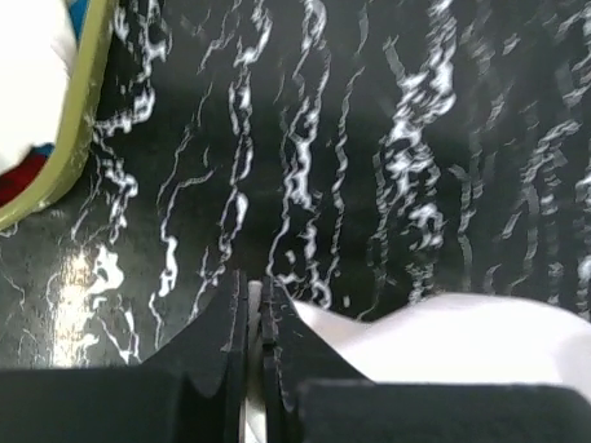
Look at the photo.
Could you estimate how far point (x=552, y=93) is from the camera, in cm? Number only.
53.1
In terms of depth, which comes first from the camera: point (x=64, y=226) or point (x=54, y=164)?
point (x=54, y=164)
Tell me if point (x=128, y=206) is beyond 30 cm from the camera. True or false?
true
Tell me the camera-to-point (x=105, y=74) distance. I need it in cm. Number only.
42.8
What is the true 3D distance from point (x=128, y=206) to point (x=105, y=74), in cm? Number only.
11.7
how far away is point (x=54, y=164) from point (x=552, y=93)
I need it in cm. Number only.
48.6
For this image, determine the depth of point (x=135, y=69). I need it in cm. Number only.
43.4
